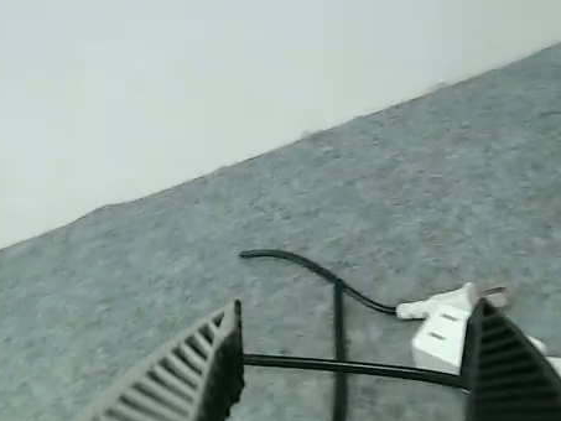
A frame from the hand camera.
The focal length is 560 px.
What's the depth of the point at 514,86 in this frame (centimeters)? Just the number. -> 43.6
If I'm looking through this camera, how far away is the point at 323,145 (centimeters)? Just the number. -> 45.5
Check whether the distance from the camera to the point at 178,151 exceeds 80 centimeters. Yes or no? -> no
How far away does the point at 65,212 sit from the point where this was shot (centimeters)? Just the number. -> 46.1
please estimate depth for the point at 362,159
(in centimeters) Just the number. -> 42.1
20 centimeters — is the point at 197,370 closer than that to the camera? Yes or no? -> yes
